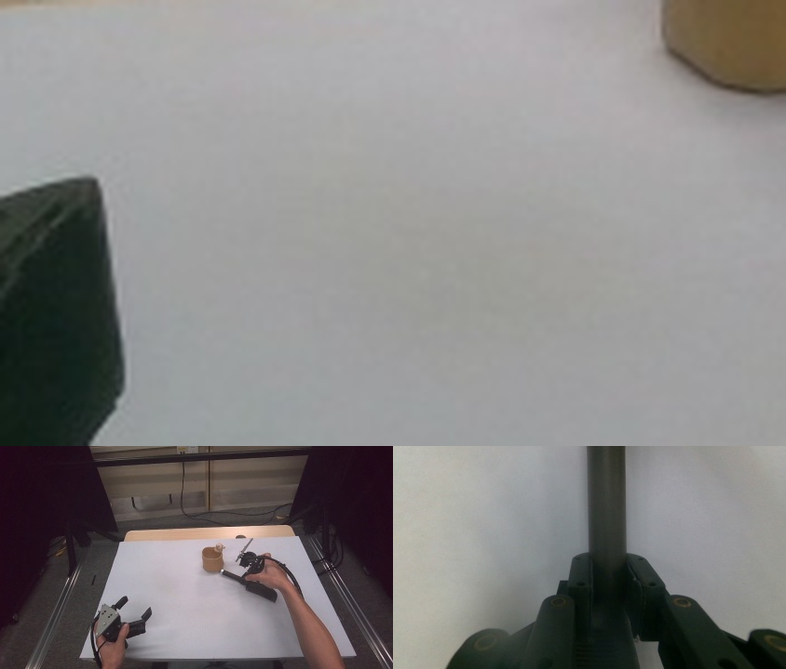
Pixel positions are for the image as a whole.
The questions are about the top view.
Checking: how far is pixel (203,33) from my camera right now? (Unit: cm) 39.8 cm
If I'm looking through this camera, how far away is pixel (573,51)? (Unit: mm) 388 mm
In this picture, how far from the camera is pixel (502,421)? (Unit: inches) 8.5 in
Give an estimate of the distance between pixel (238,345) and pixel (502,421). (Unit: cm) 6.6 cm
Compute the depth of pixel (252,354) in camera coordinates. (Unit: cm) 23.4 cm
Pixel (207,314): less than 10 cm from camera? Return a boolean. false
